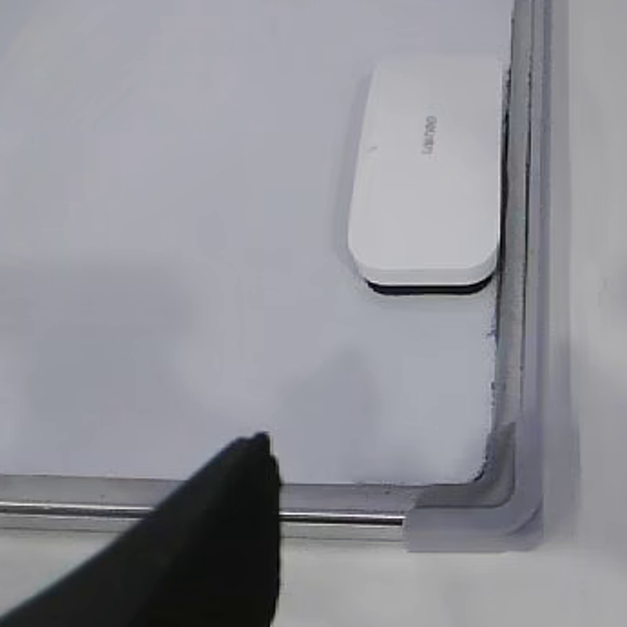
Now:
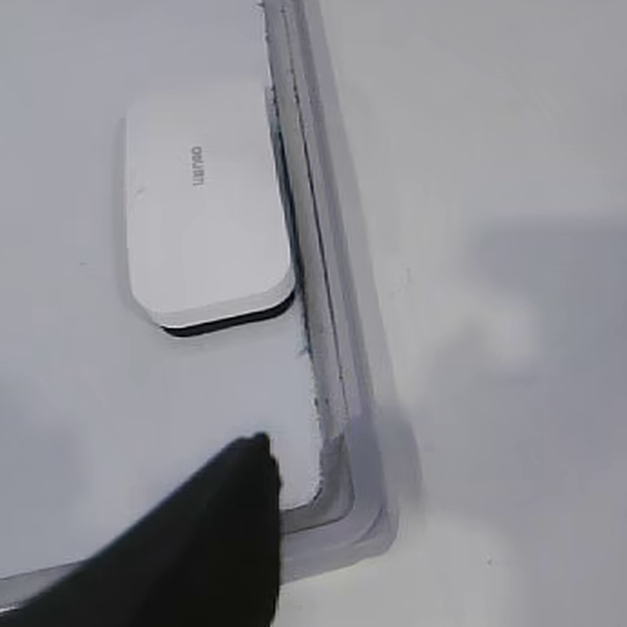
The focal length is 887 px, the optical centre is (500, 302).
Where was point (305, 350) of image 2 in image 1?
[492, 333]
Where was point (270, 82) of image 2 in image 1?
[508, 64]
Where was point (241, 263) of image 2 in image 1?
[451, 237]
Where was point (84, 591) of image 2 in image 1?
on the gripper
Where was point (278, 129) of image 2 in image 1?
[506, 112]
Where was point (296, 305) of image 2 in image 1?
[491, 287]
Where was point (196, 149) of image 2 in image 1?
[431, 118]
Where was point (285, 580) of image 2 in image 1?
[432, 550]
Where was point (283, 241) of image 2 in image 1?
[494, 224]
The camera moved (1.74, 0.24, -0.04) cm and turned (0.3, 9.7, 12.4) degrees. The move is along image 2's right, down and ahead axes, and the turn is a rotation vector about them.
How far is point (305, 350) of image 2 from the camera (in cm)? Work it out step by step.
In image 1: (492, 333)
Lens distortion: small
Without the rotation = (492, 333) rotated by (-0.3, -9.7, -12.4) degrees = (349, 356)
Shift in x = 349 - 305 = 44 px
Pixels from centre = 349 - 500 = -151 px
Depth = (focal length × move right - pixels from centre × move ahead) / shift = (887 × 1.74 - (-151) × (-0.04)) / 44 = (1543.38 - 6.04) / 44 = 1537.34 / 44 = 34.9 cm
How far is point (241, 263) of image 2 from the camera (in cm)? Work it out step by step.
In image 1: (451, 237)
Lens distortion: small
Without the rotation = (451, 237) rotated by (-0.3, -9.7, -12.4) degrees = (286, 269)
Shift in x = 286 - 241 = 45 px
Pixels from centre = 286 - 500 = -214 px
Depth = (focal length × move right - pixels from centre × move ahead) / shift = (887 × 1.74 - (-214) × (-0.04)) / 45 = (1543.38 - 8.56) / 45 = 1534.82 / 45 = 34.1 cm
